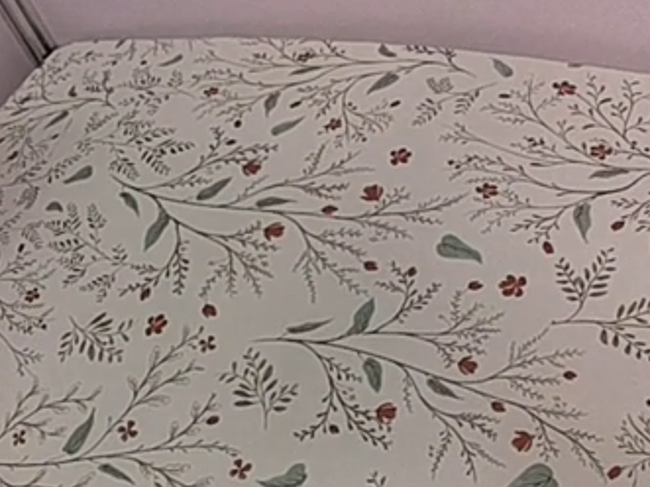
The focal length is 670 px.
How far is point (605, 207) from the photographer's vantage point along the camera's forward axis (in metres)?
0.416

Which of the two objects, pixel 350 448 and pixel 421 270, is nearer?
pixel 350 448

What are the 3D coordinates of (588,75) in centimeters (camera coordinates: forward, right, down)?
(50.0, 21.1, -13.6)

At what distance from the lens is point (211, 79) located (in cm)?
62.1

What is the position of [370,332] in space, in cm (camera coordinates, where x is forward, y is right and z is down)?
(39.9, 2.7, 5.3)

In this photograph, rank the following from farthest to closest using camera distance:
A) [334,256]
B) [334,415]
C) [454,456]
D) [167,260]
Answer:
[167,260] > [334,256] > [334,415] > [454,456]

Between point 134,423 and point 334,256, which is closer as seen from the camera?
point 134,423

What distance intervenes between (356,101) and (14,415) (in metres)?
0.360

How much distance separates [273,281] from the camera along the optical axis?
0.442 metres

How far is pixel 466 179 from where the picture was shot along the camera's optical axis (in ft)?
1.507

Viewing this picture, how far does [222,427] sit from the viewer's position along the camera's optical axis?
0.381m

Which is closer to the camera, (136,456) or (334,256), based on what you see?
(136,456)

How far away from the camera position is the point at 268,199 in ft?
1.620

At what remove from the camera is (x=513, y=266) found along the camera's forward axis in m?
0.404

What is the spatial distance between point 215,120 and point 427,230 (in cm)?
23.4

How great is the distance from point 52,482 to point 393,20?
46.9 cm

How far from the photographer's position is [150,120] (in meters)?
0.604

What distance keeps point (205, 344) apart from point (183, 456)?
78 mm

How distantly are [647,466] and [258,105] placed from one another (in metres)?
0.420

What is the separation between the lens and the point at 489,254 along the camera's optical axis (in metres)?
0.415

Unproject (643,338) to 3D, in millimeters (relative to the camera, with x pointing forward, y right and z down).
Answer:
(350, 182, 51)

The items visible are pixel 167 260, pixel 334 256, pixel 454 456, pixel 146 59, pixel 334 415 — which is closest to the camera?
pixel 454 456

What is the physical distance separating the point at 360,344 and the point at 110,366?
17.0 centimetres
